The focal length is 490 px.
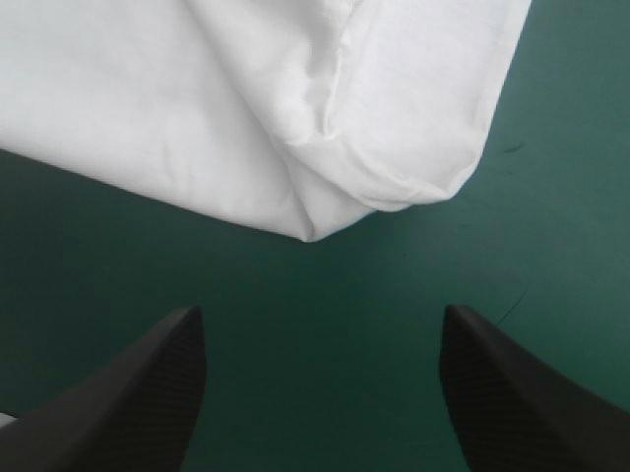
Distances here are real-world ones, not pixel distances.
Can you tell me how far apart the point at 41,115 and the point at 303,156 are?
0.108 m

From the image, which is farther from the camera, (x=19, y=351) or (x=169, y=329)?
(x=19, y=351)

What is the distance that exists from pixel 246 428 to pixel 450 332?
0.527ft

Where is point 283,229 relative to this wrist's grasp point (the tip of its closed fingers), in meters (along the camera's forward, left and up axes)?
(0.090, 0.015, 0.025)

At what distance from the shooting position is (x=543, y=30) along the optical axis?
192 millimetres

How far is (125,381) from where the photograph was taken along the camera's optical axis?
85 mm

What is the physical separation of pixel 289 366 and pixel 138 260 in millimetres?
86

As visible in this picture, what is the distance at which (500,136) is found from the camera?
202 mm

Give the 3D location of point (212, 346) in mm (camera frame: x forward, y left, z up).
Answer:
(229, 48, -63)

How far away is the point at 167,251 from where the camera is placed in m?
0.219

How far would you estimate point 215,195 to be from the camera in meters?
0.209

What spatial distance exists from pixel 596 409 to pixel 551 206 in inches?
5.84

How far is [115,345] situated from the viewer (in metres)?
0.231

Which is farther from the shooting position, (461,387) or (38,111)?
(38,111)

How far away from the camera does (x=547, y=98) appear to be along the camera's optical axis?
7.79 inches

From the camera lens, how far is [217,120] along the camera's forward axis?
0.667 feet

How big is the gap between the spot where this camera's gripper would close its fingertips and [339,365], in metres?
0.114

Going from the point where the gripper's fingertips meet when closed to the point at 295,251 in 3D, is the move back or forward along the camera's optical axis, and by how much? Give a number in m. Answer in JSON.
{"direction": "forward", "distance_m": 0.095}

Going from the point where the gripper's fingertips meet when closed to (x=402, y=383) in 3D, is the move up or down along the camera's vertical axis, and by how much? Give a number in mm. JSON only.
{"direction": "down", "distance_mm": 48}

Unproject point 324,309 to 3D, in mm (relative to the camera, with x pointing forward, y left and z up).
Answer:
(223, -5, -44)

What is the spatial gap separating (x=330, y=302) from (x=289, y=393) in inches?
2.00

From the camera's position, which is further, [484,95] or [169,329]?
[484,95]

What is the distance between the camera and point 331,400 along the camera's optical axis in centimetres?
23.4

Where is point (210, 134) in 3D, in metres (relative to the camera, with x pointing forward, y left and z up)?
(0.204, 0.043, 0.033)

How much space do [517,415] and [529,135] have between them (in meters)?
0.148
